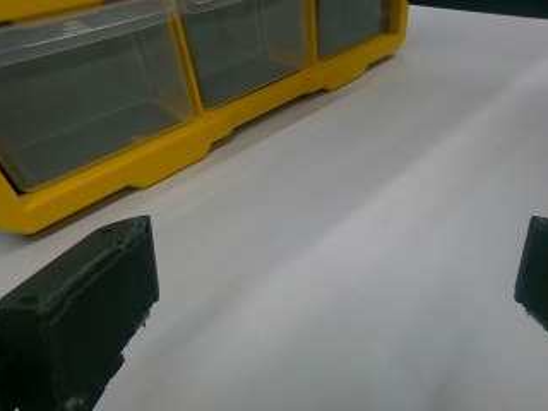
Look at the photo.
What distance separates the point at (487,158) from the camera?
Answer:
Somewhere near 24.3 cm.
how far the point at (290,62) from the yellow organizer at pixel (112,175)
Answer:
approx 17.0 cm
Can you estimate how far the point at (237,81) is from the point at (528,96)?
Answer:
They're about 24.8 cm apart.
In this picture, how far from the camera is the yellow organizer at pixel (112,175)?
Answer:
Looks like 23.7 cm.
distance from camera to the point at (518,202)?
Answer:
About 20.8 cm from the camera.
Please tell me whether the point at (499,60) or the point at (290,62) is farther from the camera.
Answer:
The point at (499,60) is further away.
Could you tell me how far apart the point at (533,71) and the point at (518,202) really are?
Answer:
I'd say 21.6 cm.
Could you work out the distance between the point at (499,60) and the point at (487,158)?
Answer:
I get 19.4 cm.
